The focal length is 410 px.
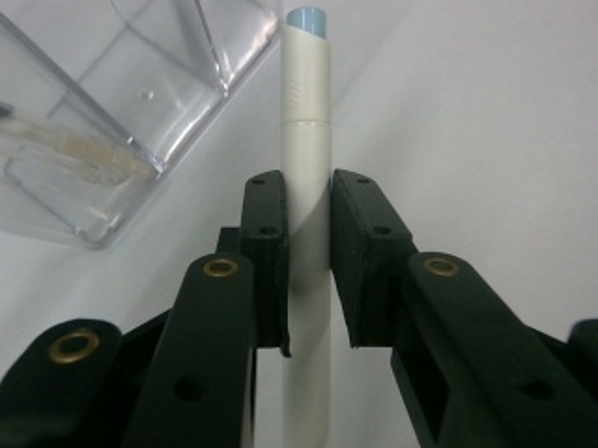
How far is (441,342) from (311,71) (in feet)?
0.201

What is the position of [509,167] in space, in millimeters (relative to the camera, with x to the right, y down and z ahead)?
(83, -23, 164)

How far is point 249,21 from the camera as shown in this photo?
17.6 centimetres

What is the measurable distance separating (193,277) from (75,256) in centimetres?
11.3

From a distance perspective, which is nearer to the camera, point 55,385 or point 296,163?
point 55,385

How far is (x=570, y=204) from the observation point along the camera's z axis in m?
0.162

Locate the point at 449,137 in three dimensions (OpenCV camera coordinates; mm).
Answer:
(60, -35, 167)

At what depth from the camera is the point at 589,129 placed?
0.548 ft

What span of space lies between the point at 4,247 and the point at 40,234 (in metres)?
0.016

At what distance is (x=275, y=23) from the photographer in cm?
17.5

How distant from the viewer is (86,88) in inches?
6.74

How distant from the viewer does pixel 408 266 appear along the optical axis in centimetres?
7.7

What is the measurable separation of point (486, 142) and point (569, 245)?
0.050 meters

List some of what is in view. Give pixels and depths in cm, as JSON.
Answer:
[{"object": "pen", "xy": [307, 122], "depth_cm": 9.0}]

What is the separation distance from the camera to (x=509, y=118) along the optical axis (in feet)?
0.550

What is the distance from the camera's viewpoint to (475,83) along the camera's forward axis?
0.559 feet

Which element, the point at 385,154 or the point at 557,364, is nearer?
the point at 557,364

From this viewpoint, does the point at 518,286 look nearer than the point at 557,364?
No
